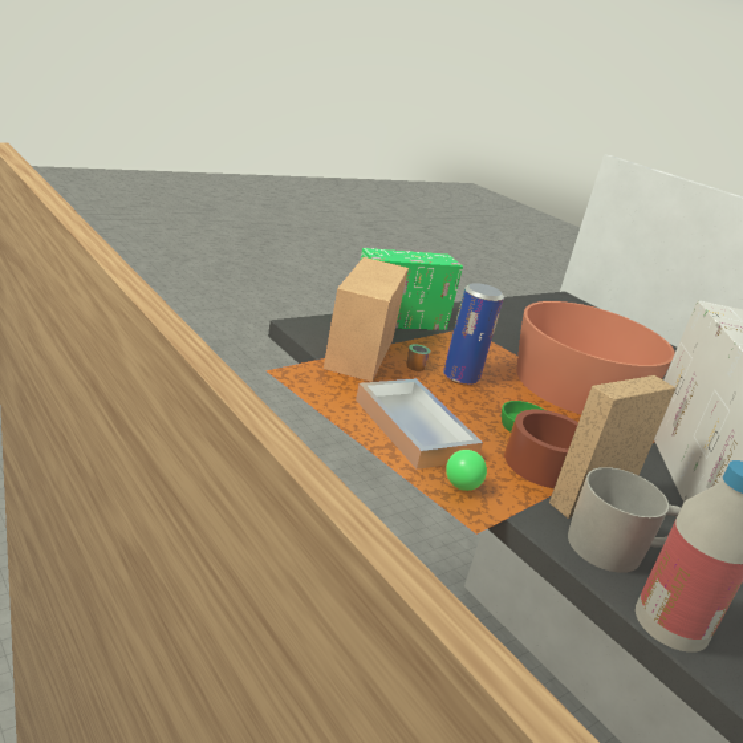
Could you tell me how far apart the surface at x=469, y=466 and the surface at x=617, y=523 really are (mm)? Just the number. 154
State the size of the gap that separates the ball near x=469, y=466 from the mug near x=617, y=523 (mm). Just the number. 95
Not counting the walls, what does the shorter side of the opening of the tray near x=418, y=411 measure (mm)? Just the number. 69
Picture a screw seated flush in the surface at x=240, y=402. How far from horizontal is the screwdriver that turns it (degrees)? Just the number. 90
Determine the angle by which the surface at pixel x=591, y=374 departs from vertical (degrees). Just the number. 8
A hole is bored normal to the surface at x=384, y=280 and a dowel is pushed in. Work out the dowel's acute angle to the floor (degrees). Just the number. 90
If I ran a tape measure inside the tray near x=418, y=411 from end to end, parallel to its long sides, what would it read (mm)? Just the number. 136
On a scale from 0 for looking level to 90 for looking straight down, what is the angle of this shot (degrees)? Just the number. 26
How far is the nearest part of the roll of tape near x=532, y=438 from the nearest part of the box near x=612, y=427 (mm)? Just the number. 12
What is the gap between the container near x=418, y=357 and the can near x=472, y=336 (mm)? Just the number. 24
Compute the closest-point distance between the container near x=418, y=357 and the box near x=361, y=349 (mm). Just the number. 31
